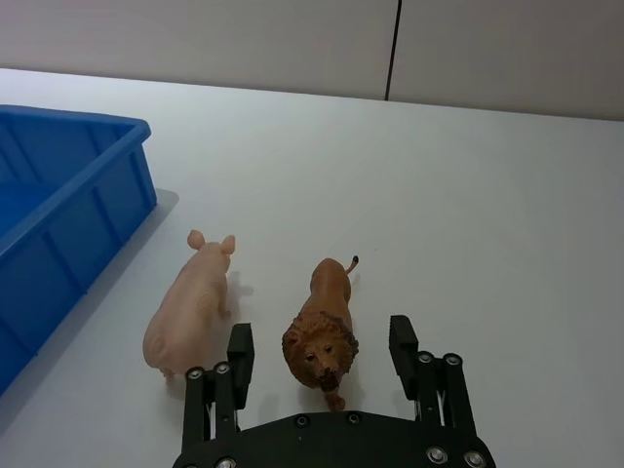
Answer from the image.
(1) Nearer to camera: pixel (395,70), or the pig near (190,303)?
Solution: pig near (190,303)
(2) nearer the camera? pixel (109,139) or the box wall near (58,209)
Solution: box wall near (58,209)
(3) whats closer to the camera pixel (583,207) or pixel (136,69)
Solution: pixel (583,207)
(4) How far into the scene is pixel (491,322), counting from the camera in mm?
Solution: 246
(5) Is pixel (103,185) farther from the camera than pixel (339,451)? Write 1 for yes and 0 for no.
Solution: 1
